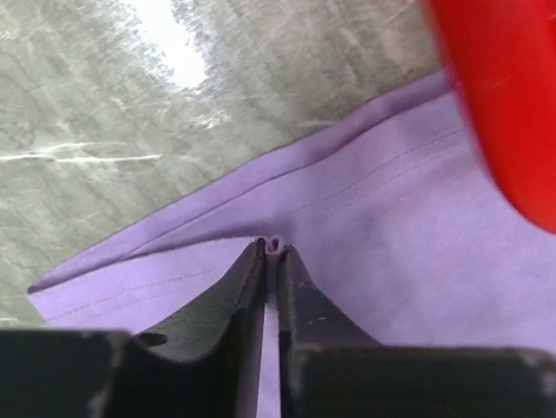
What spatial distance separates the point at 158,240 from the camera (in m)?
0.171

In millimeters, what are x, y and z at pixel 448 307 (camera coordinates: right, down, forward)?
(65, 37, 176)

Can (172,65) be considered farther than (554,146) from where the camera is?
Yes

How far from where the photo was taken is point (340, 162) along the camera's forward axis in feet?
0.505

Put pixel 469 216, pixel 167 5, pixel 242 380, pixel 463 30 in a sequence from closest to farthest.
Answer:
pixel 463 30 < pixel 242 380 < pixel 167 5 < pixel 469 216

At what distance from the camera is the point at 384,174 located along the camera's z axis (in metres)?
0.154

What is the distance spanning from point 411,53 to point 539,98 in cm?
7.9

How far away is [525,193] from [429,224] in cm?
9.1

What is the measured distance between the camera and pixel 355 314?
179 mm

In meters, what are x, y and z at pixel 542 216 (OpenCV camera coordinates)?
(0.043, 0.001, 0.074)

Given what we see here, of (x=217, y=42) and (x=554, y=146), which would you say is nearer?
(x=554, y=146)

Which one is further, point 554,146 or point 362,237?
point 362,237

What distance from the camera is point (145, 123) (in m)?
0.153

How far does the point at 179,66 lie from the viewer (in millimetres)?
145

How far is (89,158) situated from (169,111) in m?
0.034

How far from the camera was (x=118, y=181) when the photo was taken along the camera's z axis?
6.41 inches

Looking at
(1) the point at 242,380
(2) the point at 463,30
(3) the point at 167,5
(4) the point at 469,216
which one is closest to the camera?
(2) the point at 463,30

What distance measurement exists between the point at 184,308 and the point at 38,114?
0.324 feet

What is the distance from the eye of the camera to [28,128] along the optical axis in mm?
157

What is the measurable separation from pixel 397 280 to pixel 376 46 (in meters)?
0.084

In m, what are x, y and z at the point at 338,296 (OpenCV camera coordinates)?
(0.023, 0.033, 0.176)

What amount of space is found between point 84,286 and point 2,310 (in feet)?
0.127

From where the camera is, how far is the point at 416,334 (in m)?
0.182
